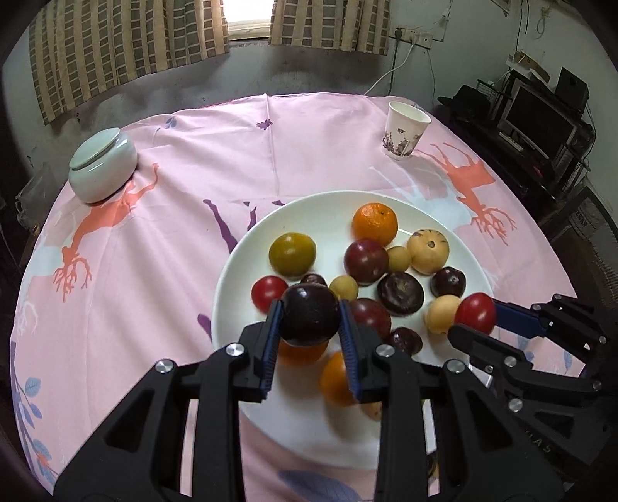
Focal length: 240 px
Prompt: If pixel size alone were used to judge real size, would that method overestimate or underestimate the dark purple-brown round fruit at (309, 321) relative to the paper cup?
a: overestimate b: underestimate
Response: a

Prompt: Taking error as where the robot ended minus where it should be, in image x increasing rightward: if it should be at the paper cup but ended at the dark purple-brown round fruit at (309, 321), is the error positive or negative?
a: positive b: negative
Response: b

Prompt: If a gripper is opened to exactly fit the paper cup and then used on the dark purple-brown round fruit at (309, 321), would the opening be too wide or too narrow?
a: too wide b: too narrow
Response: a

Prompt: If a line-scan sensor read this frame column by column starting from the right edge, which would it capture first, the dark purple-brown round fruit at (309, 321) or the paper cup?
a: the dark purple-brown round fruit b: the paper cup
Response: b

